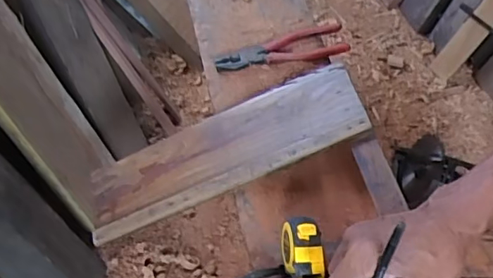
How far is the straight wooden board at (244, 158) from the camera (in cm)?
70.1
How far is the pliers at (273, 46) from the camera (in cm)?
76.8
